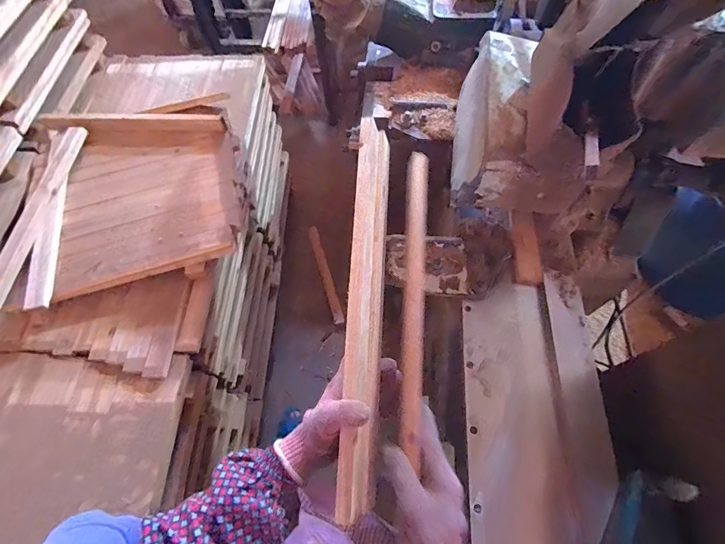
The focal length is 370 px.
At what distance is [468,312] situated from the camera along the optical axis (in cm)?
66.3

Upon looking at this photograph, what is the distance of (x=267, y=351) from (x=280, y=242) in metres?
0.428

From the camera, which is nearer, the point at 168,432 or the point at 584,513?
the point at 584,513

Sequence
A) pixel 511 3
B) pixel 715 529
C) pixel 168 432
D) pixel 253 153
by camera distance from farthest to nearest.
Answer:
pixel 253 153 → pixel 511 3 → pixel 168 432 → pixel 715 529

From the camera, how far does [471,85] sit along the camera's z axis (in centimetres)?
74.2

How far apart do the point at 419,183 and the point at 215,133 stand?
65.4 cm

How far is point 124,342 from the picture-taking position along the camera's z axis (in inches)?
30.45

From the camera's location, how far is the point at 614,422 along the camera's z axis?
2.132ft

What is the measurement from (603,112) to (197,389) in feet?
2.954

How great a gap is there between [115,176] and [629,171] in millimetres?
1147

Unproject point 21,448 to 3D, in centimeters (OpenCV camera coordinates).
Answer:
(-65.9, 34.0, 70.9)

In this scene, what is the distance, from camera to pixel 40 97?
983 mm

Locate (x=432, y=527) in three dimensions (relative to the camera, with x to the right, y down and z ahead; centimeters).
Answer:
(7.1, 25.7, 37.5)

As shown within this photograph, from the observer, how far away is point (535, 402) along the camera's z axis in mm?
600

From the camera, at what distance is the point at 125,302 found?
2.667 feet

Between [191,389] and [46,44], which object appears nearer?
[191,389]

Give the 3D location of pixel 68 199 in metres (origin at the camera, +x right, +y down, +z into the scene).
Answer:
(-0.702, -0.174, 0.869)

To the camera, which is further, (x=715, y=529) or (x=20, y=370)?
(x=20, y=370)

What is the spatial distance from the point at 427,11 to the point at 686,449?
40.37 inches

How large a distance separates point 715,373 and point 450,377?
0.408 m

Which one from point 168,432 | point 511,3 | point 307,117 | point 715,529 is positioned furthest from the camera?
point 307,117

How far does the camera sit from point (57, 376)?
759 millimetres

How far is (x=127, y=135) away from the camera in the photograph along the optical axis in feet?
3.174
